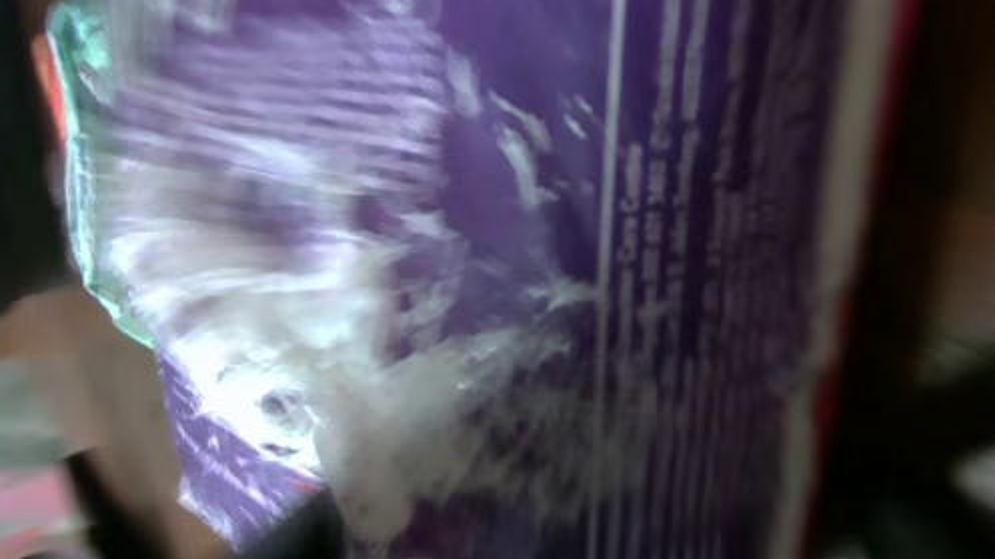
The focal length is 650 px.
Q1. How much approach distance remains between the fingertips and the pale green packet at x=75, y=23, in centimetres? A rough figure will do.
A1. 8 centimetres

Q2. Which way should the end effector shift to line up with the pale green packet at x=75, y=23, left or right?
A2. Left

